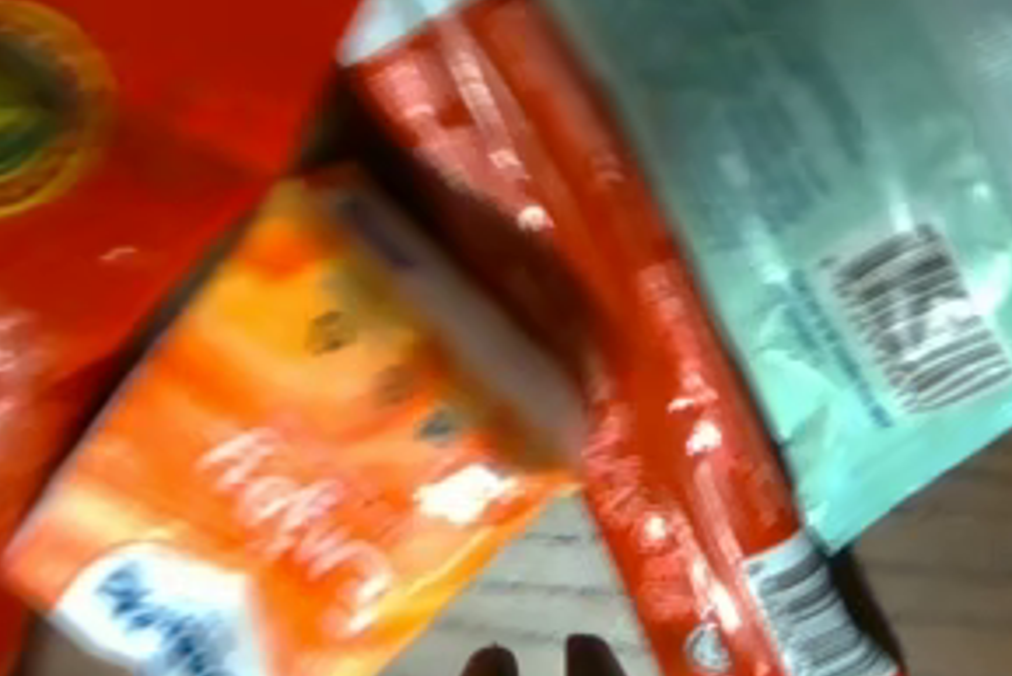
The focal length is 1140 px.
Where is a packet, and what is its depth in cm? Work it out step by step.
Location: (302, 474)
Edge pixels: (152, 355), (439, 606)
Span in pixels = √((439 - 152)² + (606 - 355)²) = 381 px
Real span ≈ 4.8 cm
Distance from the camera = focal length · real span / span in pixels = 1140 · 4.8 / 381 = 14.4 cm
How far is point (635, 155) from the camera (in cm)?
14.0
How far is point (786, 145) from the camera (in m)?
0.131
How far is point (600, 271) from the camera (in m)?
0.147
